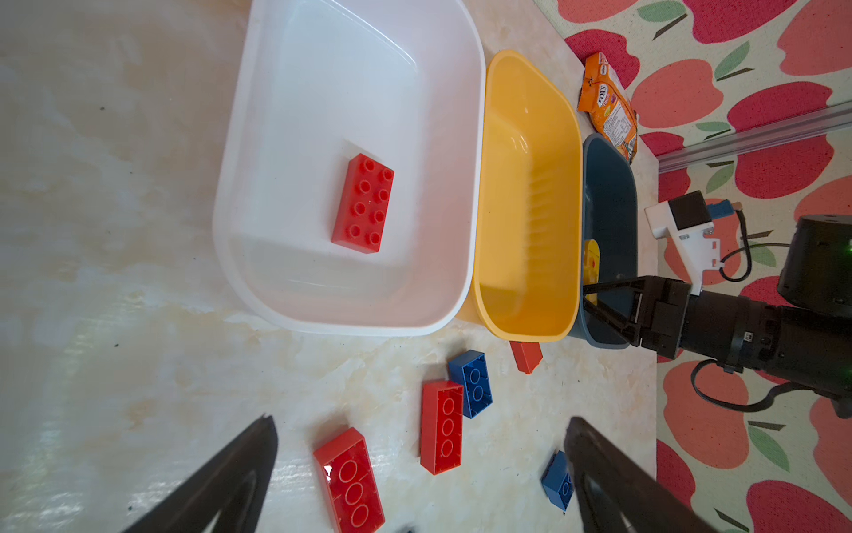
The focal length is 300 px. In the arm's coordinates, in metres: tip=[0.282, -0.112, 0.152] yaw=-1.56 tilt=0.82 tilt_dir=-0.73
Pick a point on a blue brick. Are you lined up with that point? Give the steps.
Blue brick: pixel (468, 371)
Spot straight below the gripper: (296, 356)
Gap right in the picture: about 0.151 m
Gap up in the picture: about -0.027 m
Picture right, in the arm's axes = (cos(yaw), sin(yaw)) = (cos(-1.56), sin(-1.56)) = (0.011, -1.000)
Picture up, in the arm's axes = (-sin(yaw), cos(yaw)) = (1.000, 0.011)
Move = gap right * picture right + gap up * picture up = 0.151 * (0.011, -1.000) + (-0.027) * (1.000, 0.011) = (-0.025, -0.151) m
Target = tip + move = (0.282, -0.112) + (-0.025, -0.151) = (0.257, -0.263) m
Length of the move = sqrt((-0.025)^2 + (-0.151)^2) = 0.153 m
Lined up (within 0.02 m)? 0.153 >= 0.02, so no
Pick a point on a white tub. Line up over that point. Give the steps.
White tub: pixel (362, 74)
Spot straight below the gripper: (296, 356)
Gap right in the picture: about 0.041 m
Gap up in the picture: about 0.211 m
Picture right, in the arm's axes = (cos(yaw), sin(yaw)) = (cos(-1.56), sin(-1.56)) = (0.011, -1.000)
Picture up, in the arm's axes = (-sin(yaw), cos(yaw)) = (1.000, 0.011)
Move = gap right * picture right + gap up * picture up = 0.041 * (0.011, -1.000) + 0.211 * (1.000, 0.011) = (0.211, -0.039) m
Target = tip + move = (0.282, -0.112) + (0.211, -0.039) = (0.493, -0.151) m
Length of the move = sqrt(0.211^2 + (-0.039)^2) = 0.215 m
Lined up before the move (within 0.02 m)? 0.215 >= 0.02, so no
